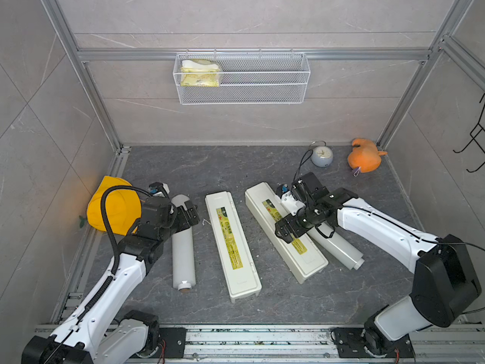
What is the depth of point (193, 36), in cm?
89.7
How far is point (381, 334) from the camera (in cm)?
64.0
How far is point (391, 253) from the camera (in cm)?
51.5
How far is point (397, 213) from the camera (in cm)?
101.8
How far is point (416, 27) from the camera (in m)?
0.883
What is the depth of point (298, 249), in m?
0.832
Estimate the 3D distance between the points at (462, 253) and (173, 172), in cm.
93.6
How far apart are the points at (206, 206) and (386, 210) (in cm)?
66.3
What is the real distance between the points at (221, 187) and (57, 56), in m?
0.693
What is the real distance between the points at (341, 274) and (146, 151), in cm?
89.9
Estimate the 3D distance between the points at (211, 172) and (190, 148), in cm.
16.5
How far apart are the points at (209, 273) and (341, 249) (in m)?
0.426
